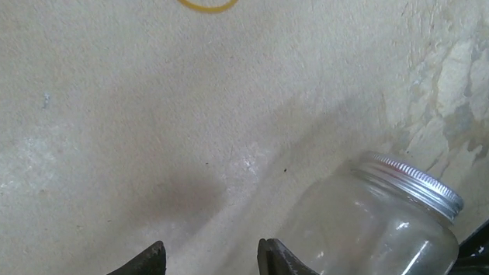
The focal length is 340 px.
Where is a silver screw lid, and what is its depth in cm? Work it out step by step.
Position in the image: (417, 185)
Edge pixels: (360, 155), (461, 209)
Size in the image = sqrt((461 - 360)^2 + (209 - 155)^2) = 115 px
Real size: about 7.2 cm
Distance = focal length * real size / size in the image = 340 * 7.2 / 115 = 21.3 cm
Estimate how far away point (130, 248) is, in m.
0.177
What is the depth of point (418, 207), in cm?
20.3
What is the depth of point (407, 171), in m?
0.196
